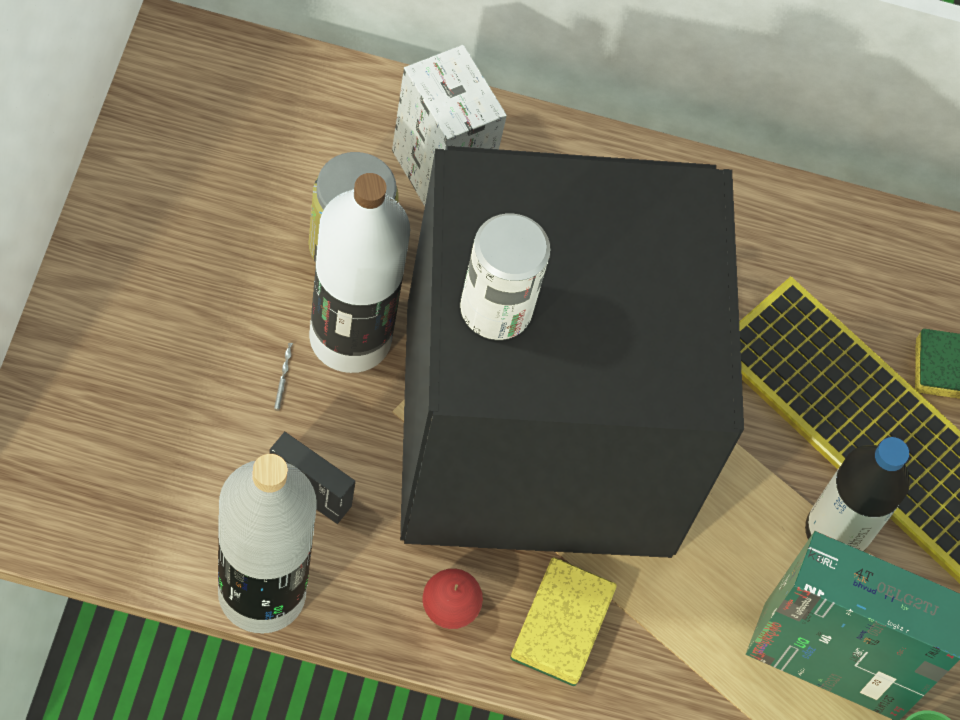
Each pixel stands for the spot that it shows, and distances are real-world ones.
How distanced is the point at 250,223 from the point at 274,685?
902 mm

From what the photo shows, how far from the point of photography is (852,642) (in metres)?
2.04

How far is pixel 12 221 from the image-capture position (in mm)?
2104

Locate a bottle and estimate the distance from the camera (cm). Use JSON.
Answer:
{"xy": [265, 544], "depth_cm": 191.8}

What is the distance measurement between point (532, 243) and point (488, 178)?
0.18 m

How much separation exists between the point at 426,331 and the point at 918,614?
20.74 inches

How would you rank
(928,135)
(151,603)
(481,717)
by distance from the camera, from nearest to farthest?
1. (151,603)
2. (928,135)
3. (481,717)

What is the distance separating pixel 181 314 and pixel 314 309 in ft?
0.54

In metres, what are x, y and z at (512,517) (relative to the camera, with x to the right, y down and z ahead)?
(0.032, 0.155, 2.117)

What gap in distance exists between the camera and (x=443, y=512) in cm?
210.7

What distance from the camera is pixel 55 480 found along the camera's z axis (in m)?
2.17

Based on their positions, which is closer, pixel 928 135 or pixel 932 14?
pixel 932 14

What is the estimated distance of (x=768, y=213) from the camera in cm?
241.1

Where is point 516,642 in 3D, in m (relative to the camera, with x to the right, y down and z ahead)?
(0.036, 0.279, 2.125)

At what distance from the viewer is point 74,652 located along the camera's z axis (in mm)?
2989

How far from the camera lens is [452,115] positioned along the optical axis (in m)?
2.22

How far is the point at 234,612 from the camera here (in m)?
2.10

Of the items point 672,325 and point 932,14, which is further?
point 932,14
